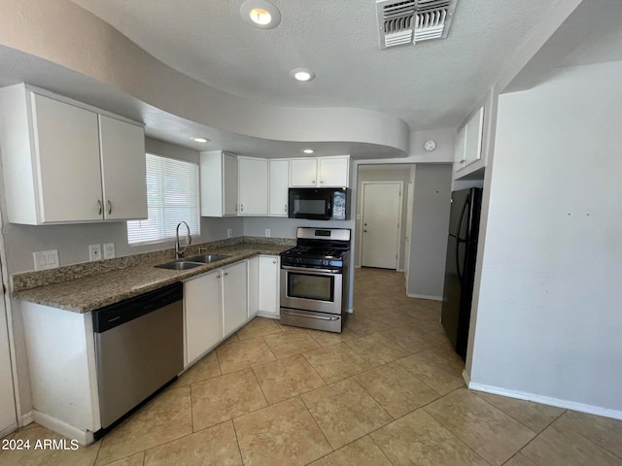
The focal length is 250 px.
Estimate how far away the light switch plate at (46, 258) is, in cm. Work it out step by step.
Edge pixels: (33, 261), (59, 258)
True size ≈ 17.7 cm
Size in the image = √((59 − 33)² + (261 − 258)²) = 26 px
Distance = focal length × true size ÷ size in the image = 250 × 17.7 ÷ 26 = 170.2 cm
